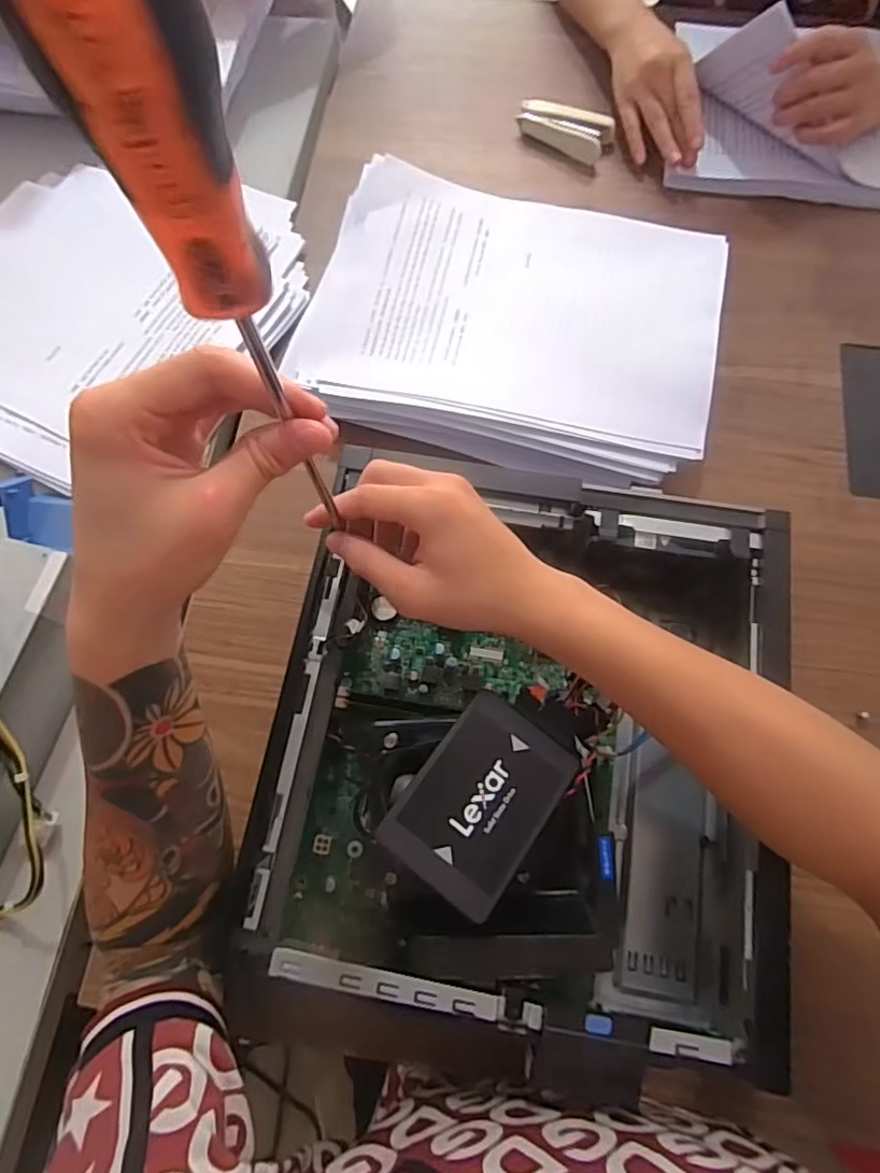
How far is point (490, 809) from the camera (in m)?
0.33
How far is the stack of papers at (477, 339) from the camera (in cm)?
51.5
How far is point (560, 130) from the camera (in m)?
0.60
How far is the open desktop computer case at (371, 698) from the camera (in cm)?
39.0
